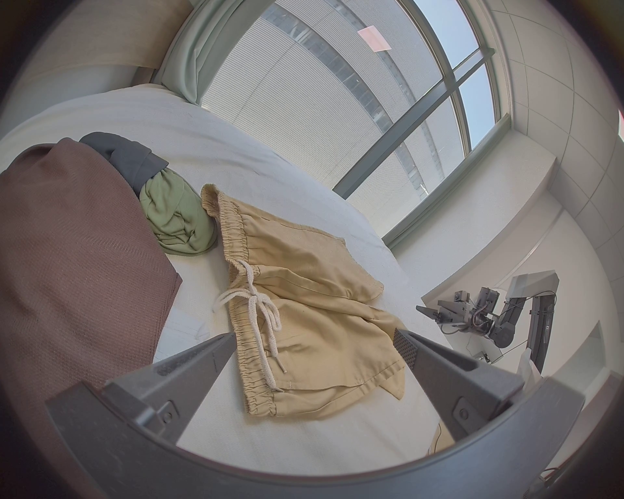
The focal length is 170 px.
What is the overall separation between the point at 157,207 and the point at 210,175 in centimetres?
19.9

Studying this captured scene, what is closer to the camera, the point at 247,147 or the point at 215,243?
the point at 215,243

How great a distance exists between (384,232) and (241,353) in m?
2.241

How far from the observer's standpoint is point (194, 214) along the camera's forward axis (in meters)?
0.190

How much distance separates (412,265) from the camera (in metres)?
1.875

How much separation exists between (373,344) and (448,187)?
2.193m

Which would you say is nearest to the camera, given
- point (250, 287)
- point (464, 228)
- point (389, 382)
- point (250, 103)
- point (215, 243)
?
point (250, 287)

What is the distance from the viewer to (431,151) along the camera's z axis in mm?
1373

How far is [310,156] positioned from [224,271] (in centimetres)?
129.2

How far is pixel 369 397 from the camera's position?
212mm

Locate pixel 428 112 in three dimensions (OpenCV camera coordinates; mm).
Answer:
(1003, -1183, 994)

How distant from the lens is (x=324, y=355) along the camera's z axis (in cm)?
21.7

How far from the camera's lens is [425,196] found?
71.40 inches

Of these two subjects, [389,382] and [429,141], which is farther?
[429,141]

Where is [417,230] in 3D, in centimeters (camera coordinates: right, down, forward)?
(133.1, -24.7, 189.5)

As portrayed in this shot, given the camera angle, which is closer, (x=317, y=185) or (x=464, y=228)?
(x=317, y=185)

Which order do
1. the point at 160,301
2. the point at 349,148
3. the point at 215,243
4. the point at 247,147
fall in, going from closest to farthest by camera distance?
the point at 160,301
the point at 215,243
the point at 247,147
the point at 349,148

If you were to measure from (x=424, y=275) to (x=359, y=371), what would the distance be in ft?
6.507

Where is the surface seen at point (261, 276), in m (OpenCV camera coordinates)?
(-0.060, 0.032, 0.199)

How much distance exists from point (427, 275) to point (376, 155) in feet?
4.745

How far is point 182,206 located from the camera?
0.181 m

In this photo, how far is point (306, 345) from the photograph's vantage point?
8.26 inches

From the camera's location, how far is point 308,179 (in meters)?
1.013
